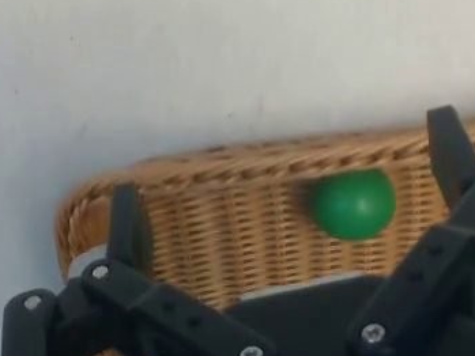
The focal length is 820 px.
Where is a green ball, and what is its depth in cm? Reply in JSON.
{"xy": [351, 203], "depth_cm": 42.2}
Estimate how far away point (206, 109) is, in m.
0.45
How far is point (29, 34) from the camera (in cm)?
42.8
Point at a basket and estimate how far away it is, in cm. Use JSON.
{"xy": [234, 230], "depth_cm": 47.7}
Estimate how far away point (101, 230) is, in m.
0.45
